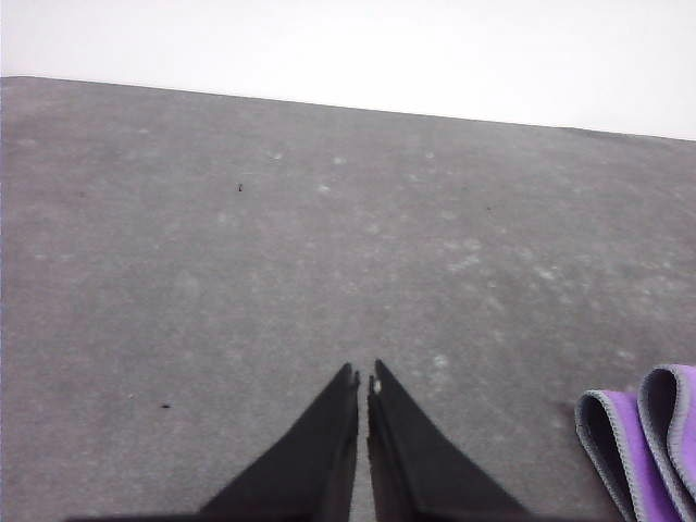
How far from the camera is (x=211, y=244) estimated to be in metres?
0.38

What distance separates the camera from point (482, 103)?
0.74 metres

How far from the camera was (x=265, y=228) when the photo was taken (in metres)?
0.40

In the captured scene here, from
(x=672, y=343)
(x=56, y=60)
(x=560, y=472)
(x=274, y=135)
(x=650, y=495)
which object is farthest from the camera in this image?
(x=56, y=60)

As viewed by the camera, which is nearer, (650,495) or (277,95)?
(650,495)

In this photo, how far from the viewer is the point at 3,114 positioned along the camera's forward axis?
0.54 meters

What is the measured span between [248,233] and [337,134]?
0.27 meters

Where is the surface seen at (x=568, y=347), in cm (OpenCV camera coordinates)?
(13.5, 5.7, 32.4)

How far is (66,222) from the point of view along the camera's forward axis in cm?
37.6

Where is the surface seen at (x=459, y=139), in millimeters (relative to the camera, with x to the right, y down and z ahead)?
(130, -161, 661)

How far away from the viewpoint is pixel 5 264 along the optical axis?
0.32 metres

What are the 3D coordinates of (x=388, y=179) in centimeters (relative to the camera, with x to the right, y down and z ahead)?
(2.8, -8.5, 52.1)

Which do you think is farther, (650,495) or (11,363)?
(11,363)

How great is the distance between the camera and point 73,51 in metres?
0.66

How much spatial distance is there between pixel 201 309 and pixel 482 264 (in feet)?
0.71

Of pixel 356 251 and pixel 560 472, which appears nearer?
pixel 560 472

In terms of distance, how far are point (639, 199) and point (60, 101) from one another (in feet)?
2.24

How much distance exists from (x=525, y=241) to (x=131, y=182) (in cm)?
35.6

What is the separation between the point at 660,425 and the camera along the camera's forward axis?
24.3cm

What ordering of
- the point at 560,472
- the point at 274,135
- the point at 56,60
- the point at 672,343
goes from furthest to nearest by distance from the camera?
the point at 56,60 > the point at 274,135 > the point at 672,343 > the point at 560,472

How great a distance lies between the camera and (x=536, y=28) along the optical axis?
0.69 meters

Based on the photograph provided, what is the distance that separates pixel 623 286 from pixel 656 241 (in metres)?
0.11

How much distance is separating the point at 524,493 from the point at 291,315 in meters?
0.16
